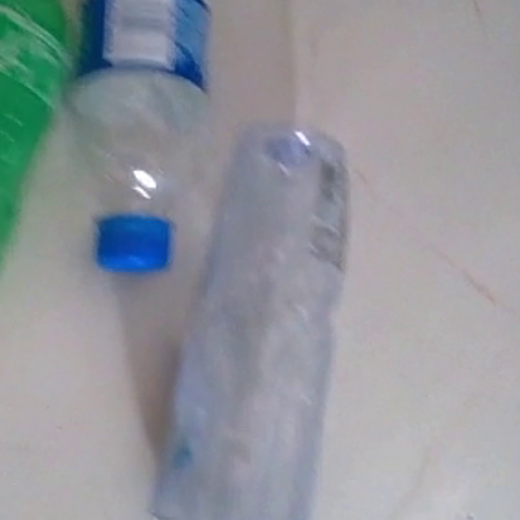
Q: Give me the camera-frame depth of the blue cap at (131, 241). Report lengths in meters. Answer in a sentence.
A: The camera is separated from the blue cap at (131, 241) by 0.274 meters.
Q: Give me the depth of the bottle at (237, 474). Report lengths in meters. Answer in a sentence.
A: The camera is separated from the bottle at (237, 474) by 0.240 meters.
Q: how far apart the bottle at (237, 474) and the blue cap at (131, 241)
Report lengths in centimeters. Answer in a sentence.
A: Going straight from the bottle at (237, 474) to the blue cap at (131, 241) covers 9.0 centimeters.
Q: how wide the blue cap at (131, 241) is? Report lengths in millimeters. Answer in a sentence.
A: The breadth of the blue cap at (131, 241) is about 28 millimeters.
